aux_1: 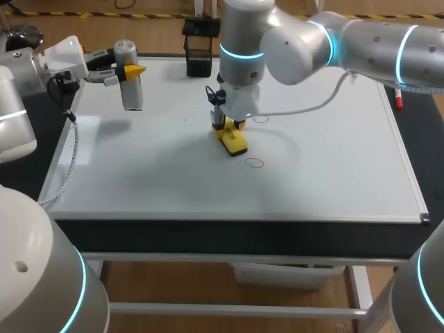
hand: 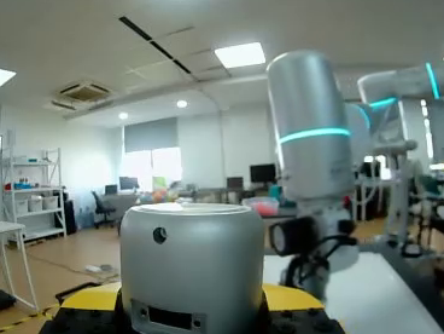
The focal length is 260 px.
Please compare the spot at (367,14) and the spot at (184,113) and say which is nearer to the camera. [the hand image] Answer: spot at (367,14)
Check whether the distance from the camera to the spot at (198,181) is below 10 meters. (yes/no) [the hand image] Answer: Yes
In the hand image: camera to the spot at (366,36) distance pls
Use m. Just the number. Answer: 2.61
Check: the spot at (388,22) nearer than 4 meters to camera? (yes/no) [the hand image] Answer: Yes
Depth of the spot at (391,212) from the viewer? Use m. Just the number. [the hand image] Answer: 1.85
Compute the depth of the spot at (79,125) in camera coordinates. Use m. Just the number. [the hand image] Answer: 5.27
